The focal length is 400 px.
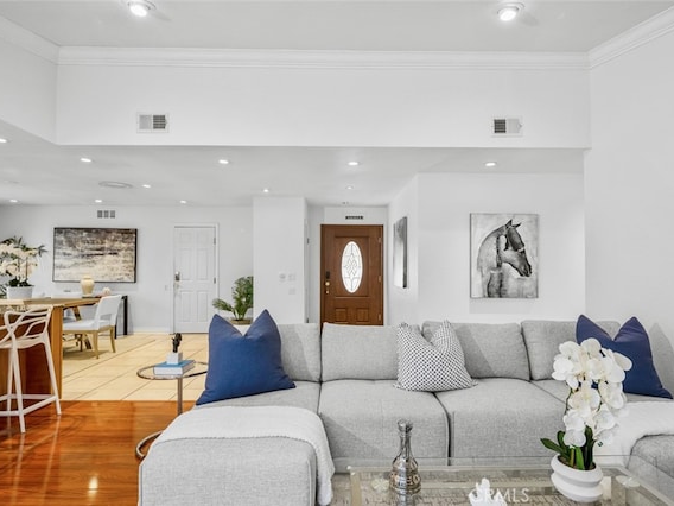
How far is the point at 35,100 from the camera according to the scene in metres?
3.02

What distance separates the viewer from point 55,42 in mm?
3023

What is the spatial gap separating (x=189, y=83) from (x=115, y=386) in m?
3.07

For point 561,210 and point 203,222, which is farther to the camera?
point 203,222

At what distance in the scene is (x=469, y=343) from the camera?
8.87 ft

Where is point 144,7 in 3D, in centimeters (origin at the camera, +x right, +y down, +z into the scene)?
(-121, -154, 254)

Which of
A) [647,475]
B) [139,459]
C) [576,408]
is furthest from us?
[139,459]

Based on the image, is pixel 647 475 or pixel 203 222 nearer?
pixel 647 475

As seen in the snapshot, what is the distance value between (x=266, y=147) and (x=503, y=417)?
2532 mm

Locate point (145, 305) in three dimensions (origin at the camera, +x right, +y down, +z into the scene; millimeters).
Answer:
(-3453, 952, 7317)

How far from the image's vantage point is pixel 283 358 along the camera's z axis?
8.71 ft

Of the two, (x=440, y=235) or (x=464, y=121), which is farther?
(x=440, y=235)

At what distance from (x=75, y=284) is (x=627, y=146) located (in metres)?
8.21

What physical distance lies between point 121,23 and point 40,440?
2.97 m

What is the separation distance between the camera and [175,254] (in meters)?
7.35

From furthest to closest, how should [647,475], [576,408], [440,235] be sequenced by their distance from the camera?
[440,235]
[647,475]
[576,408]

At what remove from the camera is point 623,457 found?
5.32 feet

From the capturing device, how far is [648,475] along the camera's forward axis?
5.08 feet

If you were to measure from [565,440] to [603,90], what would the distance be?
9.56ft

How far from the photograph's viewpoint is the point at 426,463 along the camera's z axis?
5.24 feet

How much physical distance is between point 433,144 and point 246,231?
481 centimetres

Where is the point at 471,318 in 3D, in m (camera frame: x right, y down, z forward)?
(1.44, 0.70, 4.26)

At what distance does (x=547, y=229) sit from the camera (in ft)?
14.1
